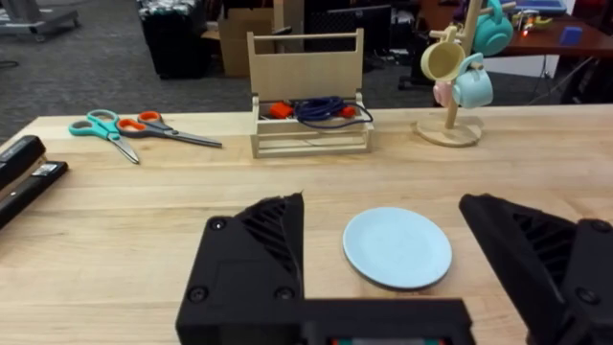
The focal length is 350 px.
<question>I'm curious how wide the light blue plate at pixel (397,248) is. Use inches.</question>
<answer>4.6in.</answer>
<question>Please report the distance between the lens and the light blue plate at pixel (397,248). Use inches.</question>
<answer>14.9in.</answer>
